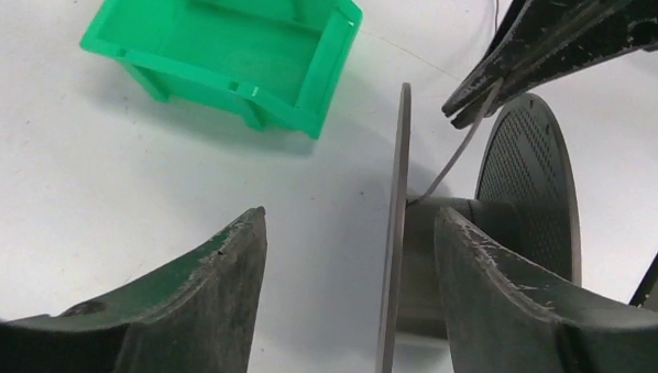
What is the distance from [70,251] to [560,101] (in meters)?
0.416

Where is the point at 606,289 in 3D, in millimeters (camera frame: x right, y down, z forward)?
(205, 76, 341)

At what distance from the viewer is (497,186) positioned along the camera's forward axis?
24.5cm

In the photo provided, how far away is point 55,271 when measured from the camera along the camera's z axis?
38.2 cm

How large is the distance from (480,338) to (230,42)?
0.384 meters

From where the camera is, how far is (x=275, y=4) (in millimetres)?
404

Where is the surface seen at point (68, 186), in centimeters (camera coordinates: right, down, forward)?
(-21.4, -0.1, 40.1)

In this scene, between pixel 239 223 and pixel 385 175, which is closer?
pixel 239 223

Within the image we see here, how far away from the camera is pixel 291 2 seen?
1.294 ft

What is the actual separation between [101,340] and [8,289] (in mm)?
399

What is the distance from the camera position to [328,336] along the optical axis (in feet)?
1.151

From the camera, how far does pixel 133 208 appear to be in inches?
15.39

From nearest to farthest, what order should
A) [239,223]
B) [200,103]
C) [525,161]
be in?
1. [239,223]
2. [525,161]
3. [200,103]

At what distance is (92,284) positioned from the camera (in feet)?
1.236

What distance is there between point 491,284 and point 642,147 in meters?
0.362

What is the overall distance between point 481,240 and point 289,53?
338 mm

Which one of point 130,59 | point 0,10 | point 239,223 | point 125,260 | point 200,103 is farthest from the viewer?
point 0,10

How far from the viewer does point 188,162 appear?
1.305 ft

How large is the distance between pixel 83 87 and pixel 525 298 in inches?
17.45

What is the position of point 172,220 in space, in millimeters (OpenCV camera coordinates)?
(-124, 26, 385)

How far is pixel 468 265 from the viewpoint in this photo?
0.344 ft

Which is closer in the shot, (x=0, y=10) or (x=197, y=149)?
(x=197, y=149)

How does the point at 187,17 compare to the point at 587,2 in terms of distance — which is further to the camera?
the point at 187,17
